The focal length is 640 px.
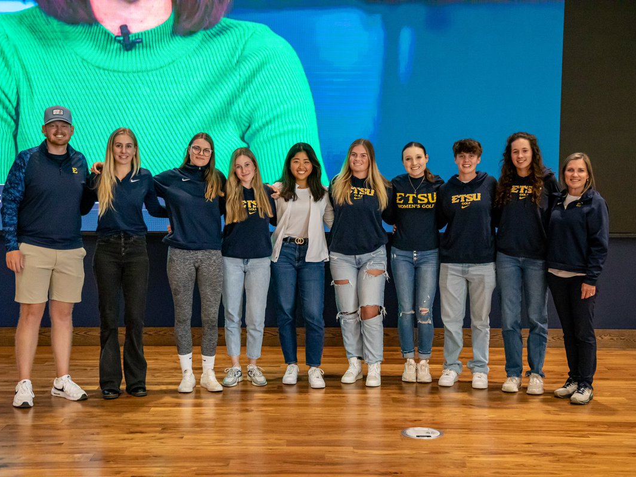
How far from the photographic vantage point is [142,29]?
4.95 metres

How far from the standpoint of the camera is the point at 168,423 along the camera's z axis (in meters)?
3.07

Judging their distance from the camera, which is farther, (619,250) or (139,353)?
(619,250)

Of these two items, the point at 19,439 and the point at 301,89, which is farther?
the point at 301,89

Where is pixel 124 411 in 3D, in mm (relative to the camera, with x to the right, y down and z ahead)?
(-991, 885, 3264)

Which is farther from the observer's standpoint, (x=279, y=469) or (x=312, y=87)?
(x=312, y=87)

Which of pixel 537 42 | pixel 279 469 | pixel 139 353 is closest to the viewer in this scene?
pixel 279 469

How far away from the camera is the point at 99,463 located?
8.39 feet

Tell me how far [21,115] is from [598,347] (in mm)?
4861

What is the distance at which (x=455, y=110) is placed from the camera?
4989 mm

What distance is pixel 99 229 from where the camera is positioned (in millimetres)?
3480

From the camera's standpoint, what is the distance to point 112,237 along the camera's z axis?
3.46 metres

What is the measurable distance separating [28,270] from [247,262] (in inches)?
46.3

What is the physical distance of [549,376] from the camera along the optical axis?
412cm

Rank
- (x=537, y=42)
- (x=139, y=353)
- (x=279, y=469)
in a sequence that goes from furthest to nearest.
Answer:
(x=537, y=42) > (x=139, y=353) > (x=279, y=469)

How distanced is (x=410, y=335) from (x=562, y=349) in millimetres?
1800

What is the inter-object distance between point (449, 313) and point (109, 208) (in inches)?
79.9

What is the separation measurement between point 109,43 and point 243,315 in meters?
2.37

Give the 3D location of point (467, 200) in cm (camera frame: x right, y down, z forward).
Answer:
(86, -22, 368)

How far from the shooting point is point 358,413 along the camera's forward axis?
324 centimetres

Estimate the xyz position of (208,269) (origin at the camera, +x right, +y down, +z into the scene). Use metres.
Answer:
(-0.62, 0.18, 3.59)

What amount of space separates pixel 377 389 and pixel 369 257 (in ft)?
2.53

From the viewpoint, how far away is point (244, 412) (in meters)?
3.25
